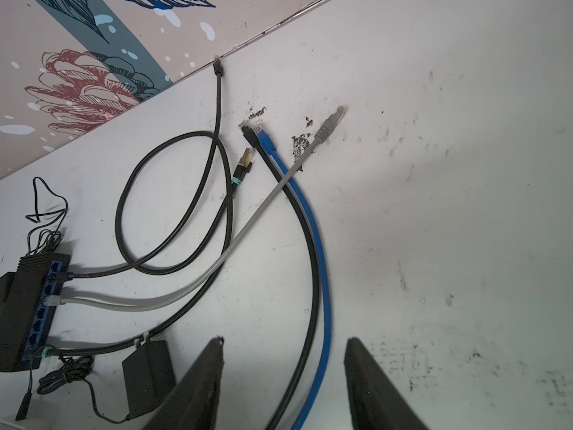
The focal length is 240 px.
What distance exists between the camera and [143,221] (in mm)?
333

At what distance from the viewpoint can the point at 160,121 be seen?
40.1cm

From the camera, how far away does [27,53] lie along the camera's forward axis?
398 millimetres

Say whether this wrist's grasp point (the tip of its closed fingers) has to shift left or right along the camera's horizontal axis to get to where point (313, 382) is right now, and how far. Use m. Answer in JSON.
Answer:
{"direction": "right", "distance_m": 0.023}

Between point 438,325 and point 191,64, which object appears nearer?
point 438,325

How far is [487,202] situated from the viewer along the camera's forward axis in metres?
0.192

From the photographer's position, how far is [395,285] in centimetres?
19.6

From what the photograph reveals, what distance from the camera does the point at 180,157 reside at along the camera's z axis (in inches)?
13.77

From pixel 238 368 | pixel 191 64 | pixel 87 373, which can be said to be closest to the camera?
pixel 238 368

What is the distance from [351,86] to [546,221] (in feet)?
0.688

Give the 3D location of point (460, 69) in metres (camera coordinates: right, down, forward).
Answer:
(0.171, -0.134, 0.237)

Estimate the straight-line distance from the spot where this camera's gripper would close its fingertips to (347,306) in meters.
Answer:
0.123

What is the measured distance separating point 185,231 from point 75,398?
0.703 feet

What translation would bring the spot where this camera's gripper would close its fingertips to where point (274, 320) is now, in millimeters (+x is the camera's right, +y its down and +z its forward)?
(-9, 42, 128)

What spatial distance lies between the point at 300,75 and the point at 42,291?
1.457 feet

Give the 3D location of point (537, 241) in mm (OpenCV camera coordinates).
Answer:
(178, 17, 173)

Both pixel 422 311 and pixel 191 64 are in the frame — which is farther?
pixel 191 64

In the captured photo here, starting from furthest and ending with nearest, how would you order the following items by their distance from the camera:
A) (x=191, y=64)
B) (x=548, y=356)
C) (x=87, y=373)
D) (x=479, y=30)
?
(x=191, y=64) > (x=87, y=373) > (x=479, y=30) > (x=548, y=356)

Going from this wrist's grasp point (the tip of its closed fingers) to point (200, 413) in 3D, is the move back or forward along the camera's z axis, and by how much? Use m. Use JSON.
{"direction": "back", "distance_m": 0.022}

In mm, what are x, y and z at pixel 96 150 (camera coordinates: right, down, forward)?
(-359, -114, 449)

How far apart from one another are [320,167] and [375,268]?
0.365 ft

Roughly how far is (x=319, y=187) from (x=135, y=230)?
0.863 ft

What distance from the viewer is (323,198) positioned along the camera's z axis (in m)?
0.245

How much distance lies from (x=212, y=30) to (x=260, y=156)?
0.266 m

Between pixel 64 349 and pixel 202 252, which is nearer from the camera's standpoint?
pixel 202 252

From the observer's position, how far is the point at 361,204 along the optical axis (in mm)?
229

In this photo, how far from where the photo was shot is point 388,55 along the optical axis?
0.274 meters
